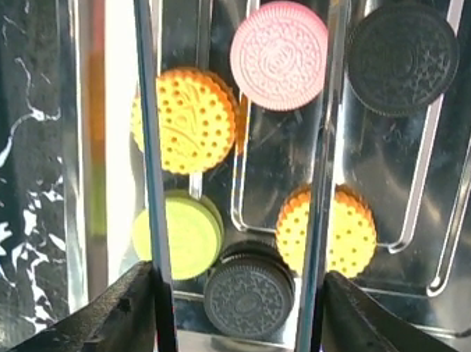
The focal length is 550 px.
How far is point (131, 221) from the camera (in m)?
0.286
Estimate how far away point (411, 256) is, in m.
0.272
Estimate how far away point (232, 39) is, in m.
0.245
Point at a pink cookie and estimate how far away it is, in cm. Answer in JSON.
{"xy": [280, 45], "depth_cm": 23.5}
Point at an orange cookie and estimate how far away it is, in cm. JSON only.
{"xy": [197, 105], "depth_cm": 24.5}
